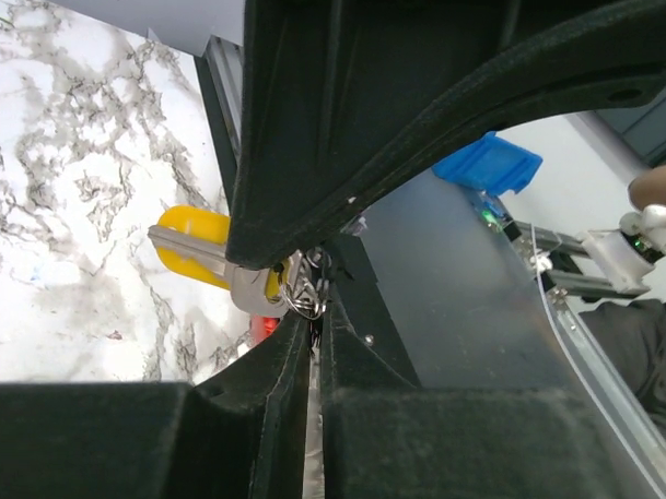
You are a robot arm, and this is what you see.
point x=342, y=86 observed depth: 0.108 m
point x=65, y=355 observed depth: 0.263 m
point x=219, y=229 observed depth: 0.130 m
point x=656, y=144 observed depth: 1.872 m
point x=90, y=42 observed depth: 0.470 m
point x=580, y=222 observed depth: 2.097 m
